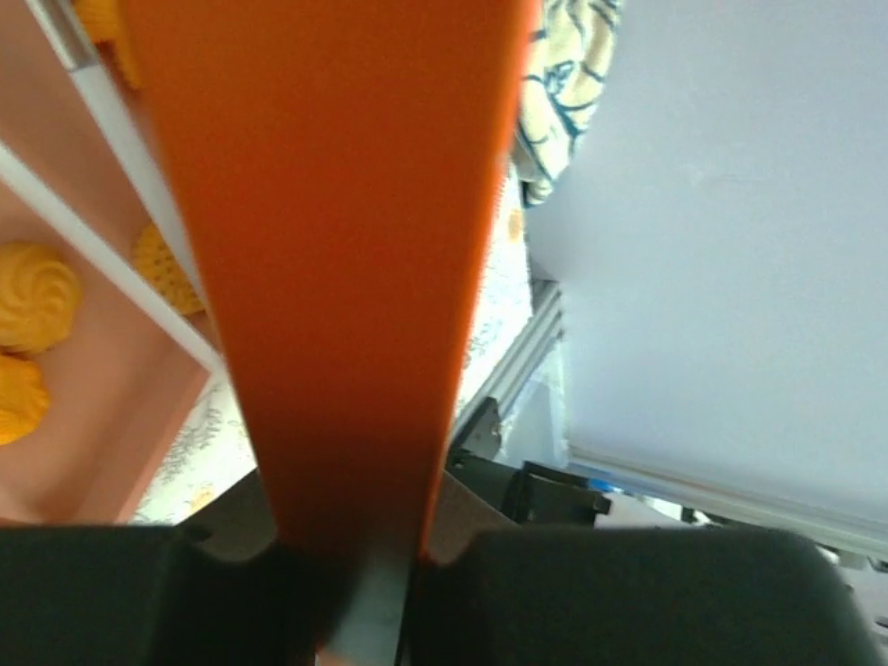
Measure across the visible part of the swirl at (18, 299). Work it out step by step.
True size: about 3.9 cm
Opposite edges: (6, 349), (32, 243)
Size in pixels = sqrt((32 - 6)^2 + (349 - 243)^2) = 109 px
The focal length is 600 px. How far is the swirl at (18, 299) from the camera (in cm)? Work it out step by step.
Distance from the camera = focal length * true size / size in pixels = 600 * 3.9 / 109 = 21.5 cm
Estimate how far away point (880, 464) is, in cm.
65.2
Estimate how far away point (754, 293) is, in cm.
62.6
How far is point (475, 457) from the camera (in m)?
0.560
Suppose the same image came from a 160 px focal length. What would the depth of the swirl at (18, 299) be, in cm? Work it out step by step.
Distance from the camera = focal length * true size / size in pixels = 160 * 3.9 / 109 = 5.7 cm
